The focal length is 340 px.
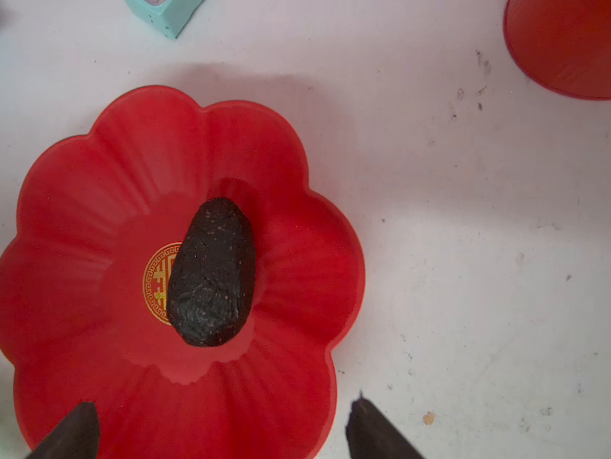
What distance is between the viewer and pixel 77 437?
70 millimetres

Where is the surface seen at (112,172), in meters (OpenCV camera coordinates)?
(-0.148, -0.041, 0.237)

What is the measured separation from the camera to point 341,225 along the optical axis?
20.6 cm

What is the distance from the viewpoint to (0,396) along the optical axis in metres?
0.244

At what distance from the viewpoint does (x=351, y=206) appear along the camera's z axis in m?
0.258

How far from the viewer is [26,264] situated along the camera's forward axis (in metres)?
0.216

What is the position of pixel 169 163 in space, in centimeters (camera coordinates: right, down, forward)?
(-10.4, -4.7, 24.5)

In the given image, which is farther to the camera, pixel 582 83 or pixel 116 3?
pixel 116 3

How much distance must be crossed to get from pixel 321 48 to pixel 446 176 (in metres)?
0.128

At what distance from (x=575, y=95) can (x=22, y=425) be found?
0.411 metres

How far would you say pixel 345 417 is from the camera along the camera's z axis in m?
0.241

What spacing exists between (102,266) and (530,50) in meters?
0.330

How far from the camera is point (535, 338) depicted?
0.246 meters

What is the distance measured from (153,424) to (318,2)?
1.060 feet

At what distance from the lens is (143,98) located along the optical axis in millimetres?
219

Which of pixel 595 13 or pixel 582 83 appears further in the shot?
pixel 582 83

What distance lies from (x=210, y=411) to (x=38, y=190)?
0.636 ft

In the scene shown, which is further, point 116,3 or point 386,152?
point 116,3

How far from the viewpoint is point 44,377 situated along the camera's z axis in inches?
8.22

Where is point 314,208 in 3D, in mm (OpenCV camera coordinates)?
(3, -12, 213)

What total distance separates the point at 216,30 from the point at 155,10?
0.169ft

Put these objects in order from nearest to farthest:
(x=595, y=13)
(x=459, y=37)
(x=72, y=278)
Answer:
1. (x=595, y=13)
2. (x=72, y=278)
3. (x=459, y=37)

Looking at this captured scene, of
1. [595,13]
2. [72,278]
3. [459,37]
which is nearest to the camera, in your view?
[595,13]
